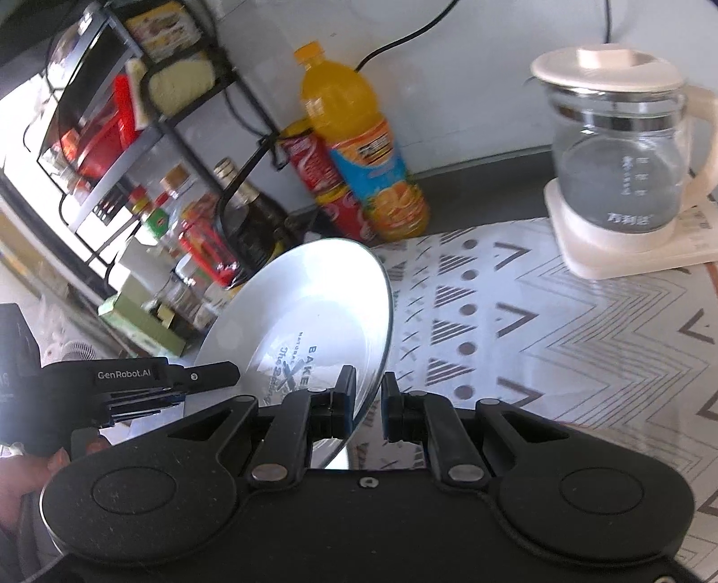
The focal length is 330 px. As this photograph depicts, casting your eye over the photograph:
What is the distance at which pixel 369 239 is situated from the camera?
0.497 meters

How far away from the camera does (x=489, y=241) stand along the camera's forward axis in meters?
0.384

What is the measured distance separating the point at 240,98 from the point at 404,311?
0.371 m

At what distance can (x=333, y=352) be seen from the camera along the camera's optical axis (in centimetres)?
18.0

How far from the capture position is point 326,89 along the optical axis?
1.026 feet

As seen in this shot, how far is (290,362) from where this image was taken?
7.59 inches

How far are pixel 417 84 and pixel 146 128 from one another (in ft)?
1.063

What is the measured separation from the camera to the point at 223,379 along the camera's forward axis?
0.191 metres

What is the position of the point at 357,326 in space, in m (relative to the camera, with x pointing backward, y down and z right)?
(-0.177, 0.015, -0.004)

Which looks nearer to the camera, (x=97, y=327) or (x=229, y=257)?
(x=229, y=257)

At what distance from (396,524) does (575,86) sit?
0.283 meters

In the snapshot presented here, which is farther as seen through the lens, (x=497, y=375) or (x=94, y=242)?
(x=94, y=242)

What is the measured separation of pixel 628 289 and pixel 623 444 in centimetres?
15.5

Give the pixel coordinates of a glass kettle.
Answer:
(623,148)

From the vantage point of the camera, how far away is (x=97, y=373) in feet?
0.436

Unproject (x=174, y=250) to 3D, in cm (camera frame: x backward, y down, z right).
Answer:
(-46.7, -7.6, -30.3)

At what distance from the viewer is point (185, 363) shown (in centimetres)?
54.5

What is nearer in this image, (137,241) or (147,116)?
(147,116)

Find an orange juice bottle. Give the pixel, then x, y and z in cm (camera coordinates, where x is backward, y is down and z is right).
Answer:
[359,153], at (-35.9, -16.5, -0.8)
